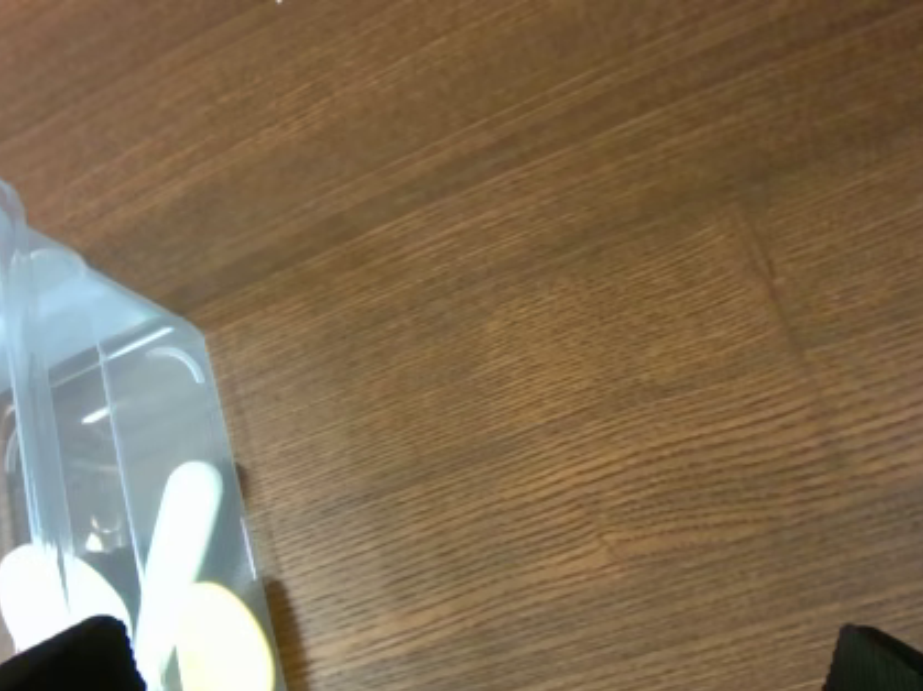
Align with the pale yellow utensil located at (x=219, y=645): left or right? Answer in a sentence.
Horizontally, the pale yellow utensil located at (x=219, y=645) is offset from the gripper to the left.
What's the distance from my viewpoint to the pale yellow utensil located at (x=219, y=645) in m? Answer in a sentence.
Judging by eye, the pale yellow utensil located at (x=219, y=645) is 0.236 metres from the camera.
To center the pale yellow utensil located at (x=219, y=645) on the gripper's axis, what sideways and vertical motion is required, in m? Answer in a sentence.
To center the pale yellow utensil located at (x=219, y=645) on the tool axis, the gripper moves 0.087 metres left and 0.103 metres down.
